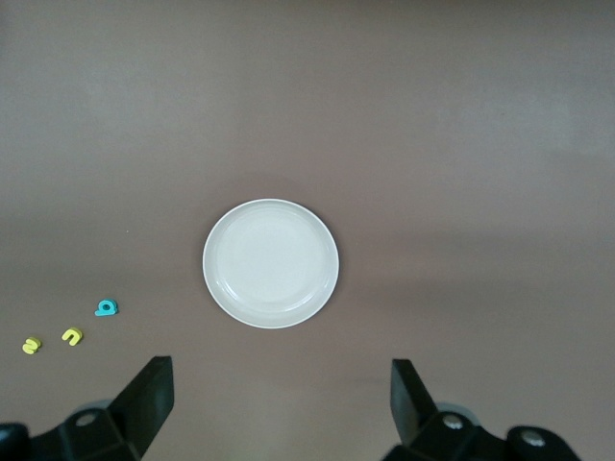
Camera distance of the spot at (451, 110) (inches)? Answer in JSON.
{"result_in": 20.6}
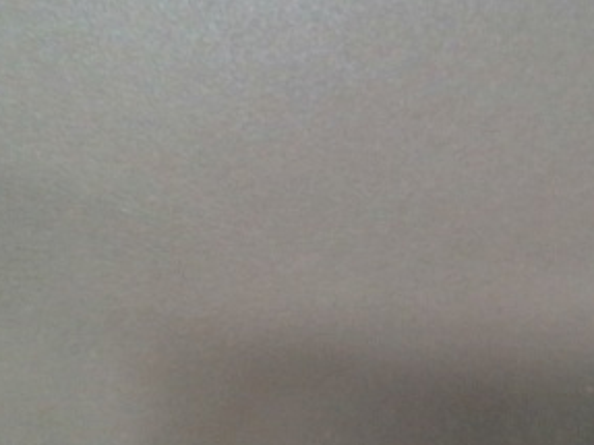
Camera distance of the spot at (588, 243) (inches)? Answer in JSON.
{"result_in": 5.3}
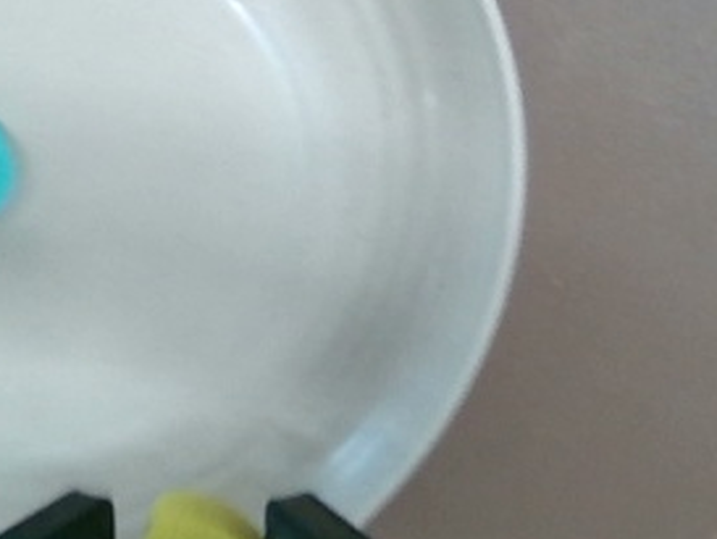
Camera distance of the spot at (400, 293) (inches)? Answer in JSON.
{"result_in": 9.0}
